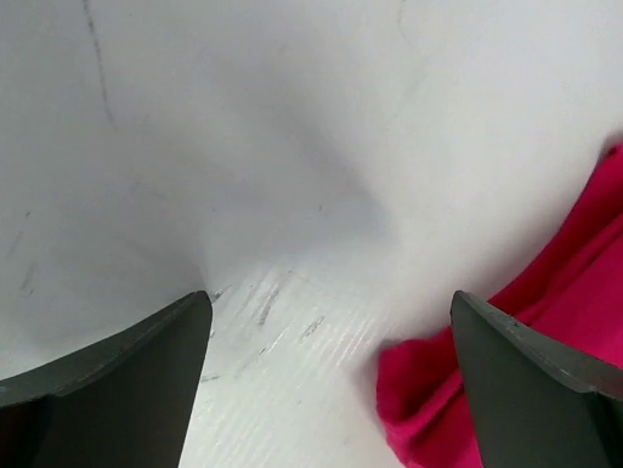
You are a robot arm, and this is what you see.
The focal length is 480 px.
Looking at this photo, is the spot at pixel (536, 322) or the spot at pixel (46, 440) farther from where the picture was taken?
spot at pixel (536, 322)
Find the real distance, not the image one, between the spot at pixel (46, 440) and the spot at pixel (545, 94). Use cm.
19.8
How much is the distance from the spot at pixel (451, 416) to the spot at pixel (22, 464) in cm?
14.7
